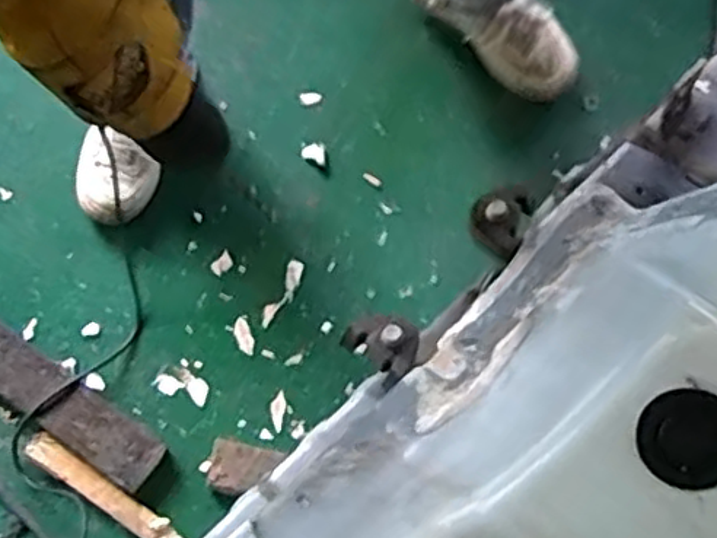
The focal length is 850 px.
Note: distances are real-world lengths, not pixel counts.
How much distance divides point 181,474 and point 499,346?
0.75m

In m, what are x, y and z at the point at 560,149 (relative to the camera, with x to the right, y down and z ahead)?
(0.278, -0.165, 1.222)

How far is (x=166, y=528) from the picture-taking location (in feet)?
3.44

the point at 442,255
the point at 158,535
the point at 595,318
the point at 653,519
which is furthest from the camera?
the point at 442,255

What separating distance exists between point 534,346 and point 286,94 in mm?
842

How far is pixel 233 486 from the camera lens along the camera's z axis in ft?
3.46

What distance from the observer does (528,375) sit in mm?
385

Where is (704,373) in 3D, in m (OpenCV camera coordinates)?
(0.117, 0.036, 0.300)

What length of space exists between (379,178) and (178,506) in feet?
1.69

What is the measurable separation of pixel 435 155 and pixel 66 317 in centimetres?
55.0

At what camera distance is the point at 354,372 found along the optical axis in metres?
1.12

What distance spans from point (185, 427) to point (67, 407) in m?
0.15

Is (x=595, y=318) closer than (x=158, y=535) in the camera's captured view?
Yes

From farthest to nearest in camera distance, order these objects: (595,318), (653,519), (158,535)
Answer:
(158,535) > (595,318) > (653,519)

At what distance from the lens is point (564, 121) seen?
1.23 metres

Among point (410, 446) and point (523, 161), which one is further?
point (523, 161)

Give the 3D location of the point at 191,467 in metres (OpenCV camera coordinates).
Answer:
(-0.216, 0.257, 1.075)

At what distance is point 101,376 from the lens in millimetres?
1082

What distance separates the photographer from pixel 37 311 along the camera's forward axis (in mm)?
1095

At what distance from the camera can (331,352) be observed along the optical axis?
1129mm

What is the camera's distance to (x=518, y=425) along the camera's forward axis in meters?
0.35

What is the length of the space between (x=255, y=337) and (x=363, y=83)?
0.38 meters

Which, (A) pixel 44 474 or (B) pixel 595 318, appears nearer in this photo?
(B) pixel 595 318
